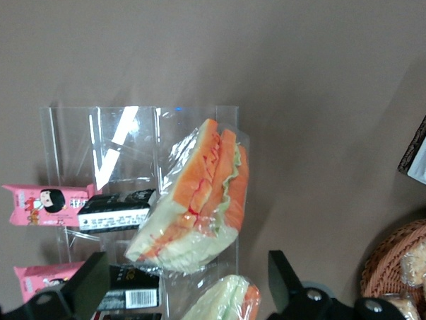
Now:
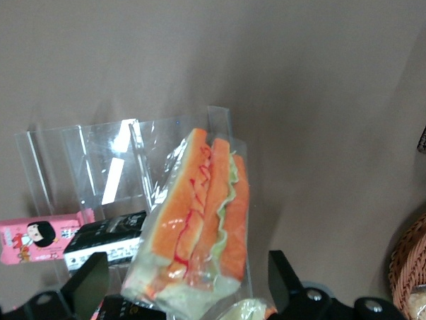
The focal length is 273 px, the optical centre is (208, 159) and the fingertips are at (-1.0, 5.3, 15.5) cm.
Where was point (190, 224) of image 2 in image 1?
[202, 187]
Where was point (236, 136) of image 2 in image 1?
[242, 130]
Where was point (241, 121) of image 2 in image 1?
[244, 123]
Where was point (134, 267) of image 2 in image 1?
[151, 218]
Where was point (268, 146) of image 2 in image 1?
[266, 149]
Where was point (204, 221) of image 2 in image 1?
[212, 188]
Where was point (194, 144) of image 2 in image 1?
[207, 130]
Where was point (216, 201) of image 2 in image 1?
[222, 176]
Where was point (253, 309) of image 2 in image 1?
[238, 283]
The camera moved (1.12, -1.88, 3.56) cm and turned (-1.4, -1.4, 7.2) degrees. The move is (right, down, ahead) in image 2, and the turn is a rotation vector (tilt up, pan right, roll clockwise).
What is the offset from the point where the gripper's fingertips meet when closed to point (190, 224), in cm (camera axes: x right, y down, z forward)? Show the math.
Same point in image 1: (202, 187)
Lens distortion: small
Without the rotation = (202, 187) rotated by (1.4, 1.4, -7.2) degrees = (212, 180)
Shift in y = 180 - 224 = -44 px
Pixels from centre = 180 - 159 = 21 px
Depth = (focal length * move down - pixels from centre * move ahead) / shift = (273 * (-1.88) - 21 * 3.56) / (-44) = (-513.24 - 74.76) / (-44) = -588 / (-44) = 13.4 cm
Right of the camera = (x - centre x) * depth / focal length = (190 - 208) * 13.4 / 273 = -0.9 cm
Down from the camera = (y - centre y) * depth / focal length = (224 - 159) * 13.4 / 273 = 3.2 cm
From the fingertips = (right, down, depth) - fingertips = (-0.9, 3.2, 13.4) - (-1.0, 5.3, 15.5) = (0.1, -2.1, -2.1) cm
Is that point where the fingertips would close? no
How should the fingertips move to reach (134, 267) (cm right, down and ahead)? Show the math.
Same point in image 1: (151, 218)
Lens distortion: small
Without the rotation = (151, 218) rotated by (1.4, 1.4, -7.2) degrees = (166, 217)
Shift in y = 217 - 267 = -50 px
Pixels from centre = 217 - 159 = 58 px
Depth = (focal length * move down - pixels from centre * move ahead) / shift = (273 * (-1.88) - 58 * 3.56) / (-50) = (-513.24 - 206.48) / (-50) = -719.72 / (-50) = 14.4 cm
Right of the camera = (x - centre x) * depth / focal length = (134 - 208) * 14.4 / 273 = -3.9 cm
Down from the camera = (y - centre y) * depth / focal length = (267 - 159) * 14.4 / 273 = 5.7 cm
From the fingertips = (right, down, depth) - fingertips = (-3.9, 5.7, 14.4) - (-1.0, 5.3, 15.5) = (-2.9, 0.4, -1.1) cm
Is that point where the fingertips would close? maybe
